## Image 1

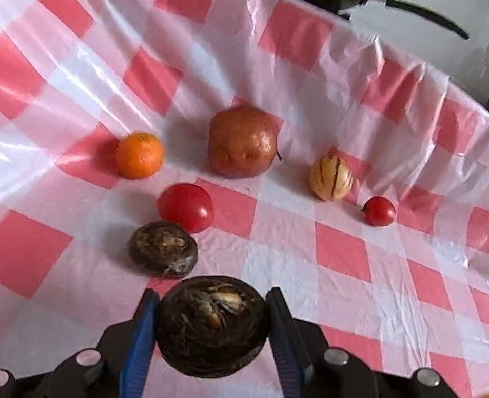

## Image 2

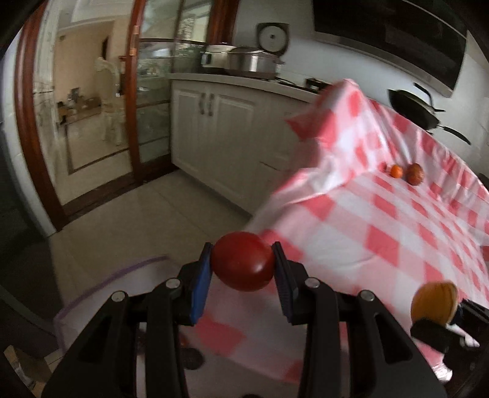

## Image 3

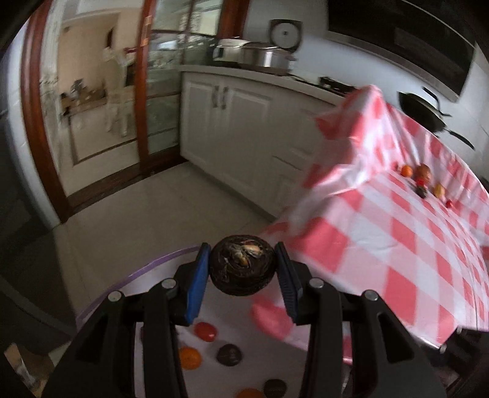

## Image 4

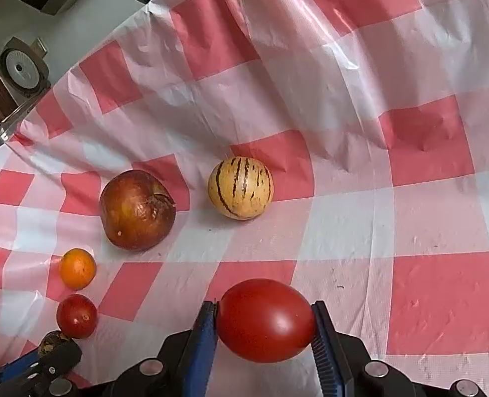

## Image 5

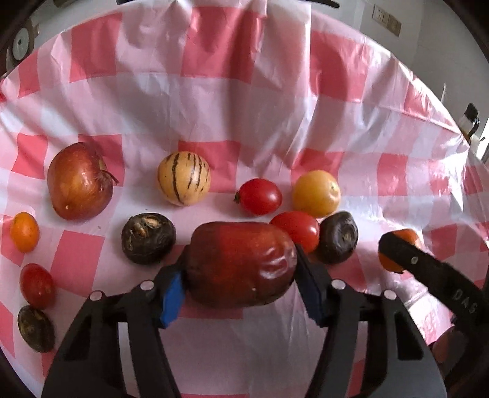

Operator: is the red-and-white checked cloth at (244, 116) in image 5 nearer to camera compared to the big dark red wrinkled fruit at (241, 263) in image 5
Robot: no
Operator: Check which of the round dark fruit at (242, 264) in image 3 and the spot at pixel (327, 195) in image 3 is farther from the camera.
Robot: I think the spot at pixel (327, 195) in image 3.
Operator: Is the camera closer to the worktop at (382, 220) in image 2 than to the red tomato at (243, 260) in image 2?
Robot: no
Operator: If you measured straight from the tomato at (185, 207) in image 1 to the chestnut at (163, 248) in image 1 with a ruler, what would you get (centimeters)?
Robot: It comes to 3.8 cm.
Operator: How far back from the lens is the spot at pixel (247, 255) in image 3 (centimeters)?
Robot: Approximately 10.4 cm.
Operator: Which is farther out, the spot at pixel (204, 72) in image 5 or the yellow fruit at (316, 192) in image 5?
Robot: That would be the yellow fruit at (316, 192) in image 5.
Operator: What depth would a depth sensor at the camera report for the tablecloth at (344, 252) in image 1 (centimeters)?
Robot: The depth is 26.8 cm.
